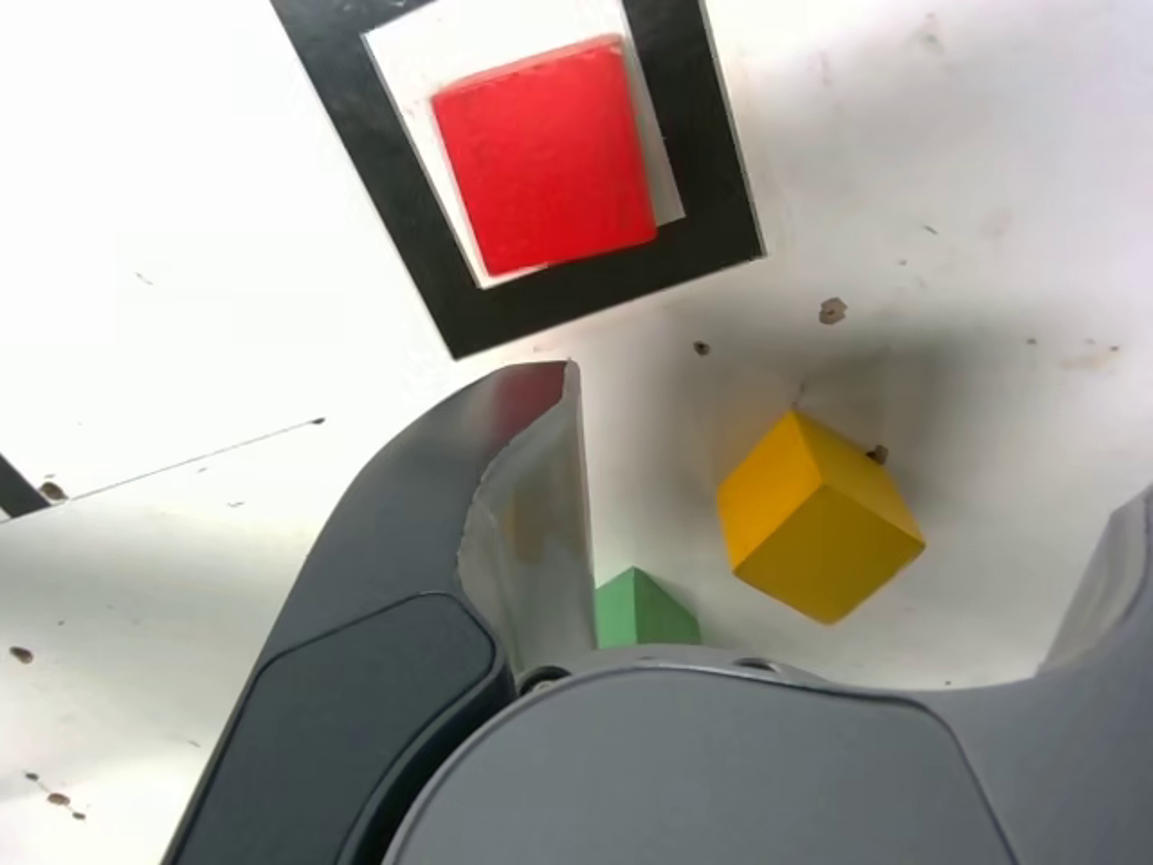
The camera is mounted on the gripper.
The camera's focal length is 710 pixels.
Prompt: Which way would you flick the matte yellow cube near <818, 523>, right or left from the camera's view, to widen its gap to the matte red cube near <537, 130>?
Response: right

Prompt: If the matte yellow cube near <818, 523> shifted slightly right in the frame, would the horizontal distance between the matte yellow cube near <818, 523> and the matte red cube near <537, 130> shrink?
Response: no

